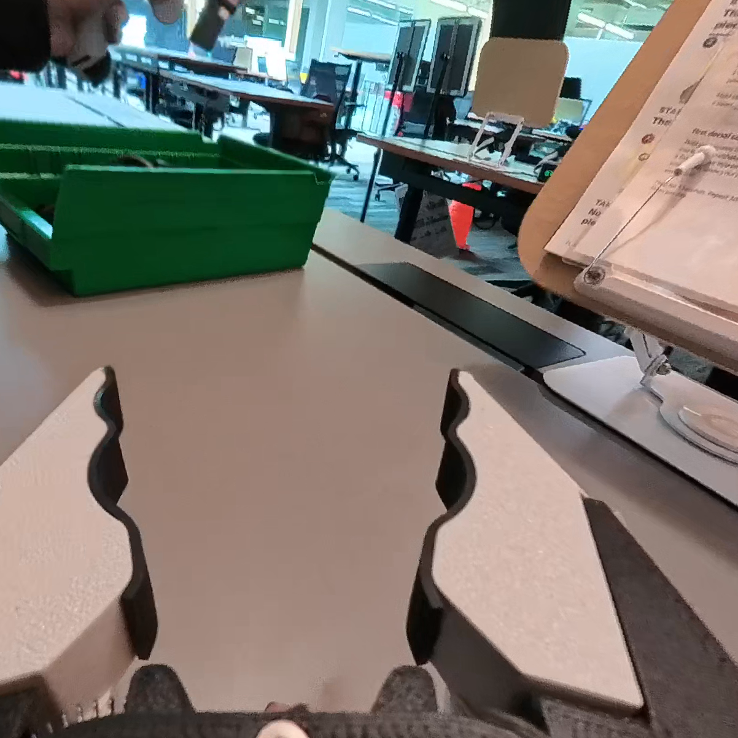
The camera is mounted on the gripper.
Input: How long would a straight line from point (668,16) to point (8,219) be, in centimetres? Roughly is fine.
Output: About 51 centimetres, straight-line.
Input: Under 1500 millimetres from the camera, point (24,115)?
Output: Yep
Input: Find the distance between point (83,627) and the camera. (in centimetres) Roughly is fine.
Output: About 6 centimetres from the camera.
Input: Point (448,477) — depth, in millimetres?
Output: I'd say 106 millimetres.
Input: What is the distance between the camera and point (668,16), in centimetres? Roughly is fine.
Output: Around 39 centimetres.
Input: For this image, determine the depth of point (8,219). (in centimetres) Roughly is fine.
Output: The camera is 38 centimetres from point (8,219).
